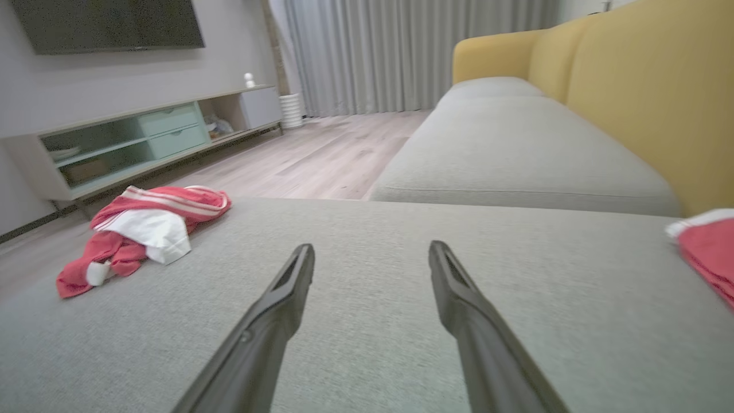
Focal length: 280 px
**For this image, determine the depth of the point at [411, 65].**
Approximately 327.5 centimeters

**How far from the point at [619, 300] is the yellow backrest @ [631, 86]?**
Approximately 79.4 centimeters

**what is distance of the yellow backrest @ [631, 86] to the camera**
Approximately 68.7 centimeters

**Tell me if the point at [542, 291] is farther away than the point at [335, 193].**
No

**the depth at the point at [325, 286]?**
Approximately 26.1 centimeters

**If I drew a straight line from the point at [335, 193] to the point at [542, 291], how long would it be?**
Approximately 131.3 centimeters

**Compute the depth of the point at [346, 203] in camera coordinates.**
Approximately 44.9 centimeters

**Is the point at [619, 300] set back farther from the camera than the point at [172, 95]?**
No

